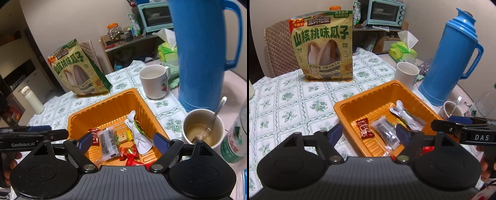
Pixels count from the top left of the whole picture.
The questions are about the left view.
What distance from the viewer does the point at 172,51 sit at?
1.327 ft

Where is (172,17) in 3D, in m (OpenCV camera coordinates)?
(0.101, -0.183, 0.166)

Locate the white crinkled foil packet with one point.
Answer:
(139, 137)

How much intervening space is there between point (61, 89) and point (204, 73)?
3.142 meters

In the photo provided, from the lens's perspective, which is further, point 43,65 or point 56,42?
point 43,65

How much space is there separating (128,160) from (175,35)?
0.285 m

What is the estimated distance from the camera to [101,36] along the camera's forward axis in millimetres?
1073

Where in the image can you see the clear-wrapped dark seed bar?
(107, 142)

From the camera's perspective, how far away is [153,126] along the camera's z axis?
216mm

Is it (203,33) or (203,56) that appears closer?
(203,33)

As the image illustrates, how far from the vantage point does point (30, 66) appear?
2.119 m

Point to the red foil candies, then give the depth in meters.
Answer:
(129, 151), 0.234 meters

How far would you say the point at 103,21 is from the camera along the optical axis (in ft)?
3.174

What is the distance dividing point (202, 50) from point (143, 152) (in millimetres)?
242

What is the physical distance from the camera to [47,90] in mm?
2642

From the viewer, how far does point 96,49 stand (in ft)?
3.806

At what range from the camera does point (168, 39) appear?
39.7 centimetres

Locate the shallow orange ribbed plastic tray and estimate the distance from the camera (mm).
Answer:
[107,107], 323 mm

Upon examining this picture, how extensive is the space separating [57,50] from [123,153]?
40.8cm

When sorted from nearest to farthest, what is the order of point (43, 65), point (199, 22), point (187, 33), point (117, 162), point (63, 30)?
point (199, 22) → point (187, 33) → point (117, 162) → point (63, 30) → point (43, 65)

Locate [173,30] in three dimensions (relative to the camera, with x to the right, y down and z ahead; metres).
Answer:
(0.479, -0.728, 0.855)
